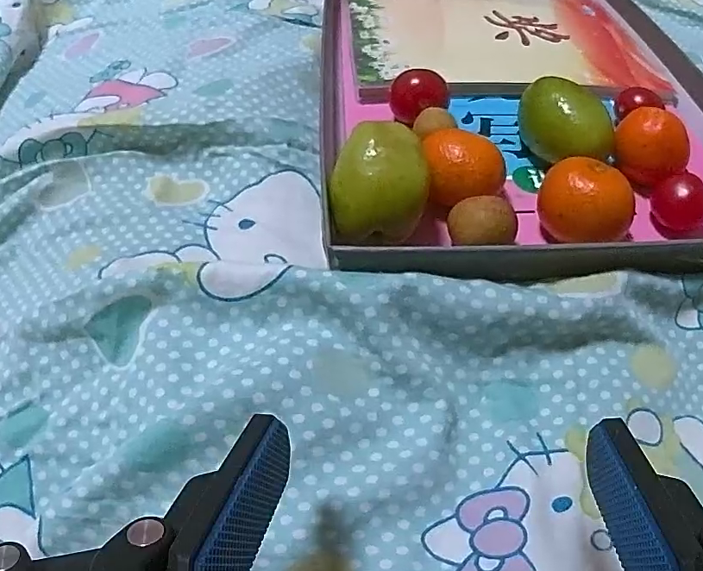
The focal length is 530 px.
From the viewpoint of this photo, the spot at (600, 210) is 192 mm away.
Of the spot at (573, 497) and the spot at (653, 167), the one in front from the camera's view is the spot at (573, 497).
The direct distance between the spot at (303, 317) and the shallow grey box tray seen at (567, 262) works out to 98 mm.
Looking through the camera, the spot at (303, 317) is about 183 mm away.
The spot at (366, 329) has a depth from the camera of 180 mm.
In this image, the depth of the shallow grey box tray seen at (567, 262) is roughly 185 mm.
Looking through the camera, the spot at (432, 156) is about 213 mm away.
